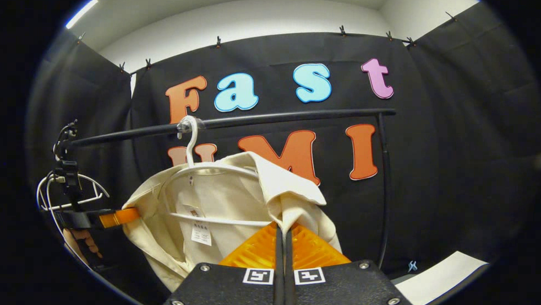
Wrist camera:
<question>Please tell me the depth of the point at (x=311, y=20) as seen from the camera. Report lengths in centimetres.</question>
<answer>92.1 cm.</answer>
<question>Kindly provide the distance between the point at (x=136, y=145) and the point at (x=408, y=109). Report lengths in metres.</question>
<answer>1.652 m.</answer>
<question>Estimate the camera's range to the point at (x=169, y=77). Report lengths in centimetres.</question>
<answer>89.8 cm.</answer>
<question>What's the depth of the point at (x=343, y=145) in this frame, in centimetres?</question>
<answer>80.8 cm.</answer>
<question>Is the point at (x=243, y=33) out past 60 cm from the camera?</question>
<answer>Yes.</answer>
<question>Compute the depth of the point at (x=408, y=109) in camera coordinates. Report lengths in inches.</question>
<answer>30.1 in.</answer>
